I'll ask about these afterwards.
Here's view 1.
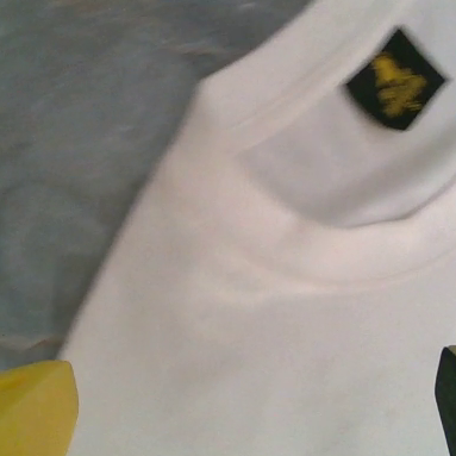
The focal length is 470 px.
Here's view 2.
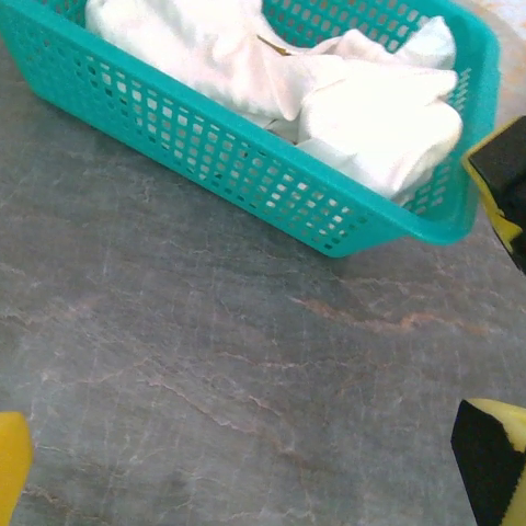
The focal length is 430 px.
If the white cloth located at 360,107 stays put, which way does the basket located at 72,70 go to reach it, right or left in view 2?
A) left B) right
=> B) right
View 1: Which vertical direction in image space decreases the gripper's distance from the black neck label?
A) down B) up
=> B) up
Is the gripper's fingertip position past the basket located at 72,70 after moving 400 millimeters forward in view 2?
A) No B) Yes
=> B) Yes
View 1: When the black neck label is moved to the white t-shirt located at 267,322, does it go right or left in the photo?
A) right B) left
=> B) left
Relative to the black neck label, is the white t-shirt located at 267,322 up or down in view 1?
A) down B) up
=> A) down
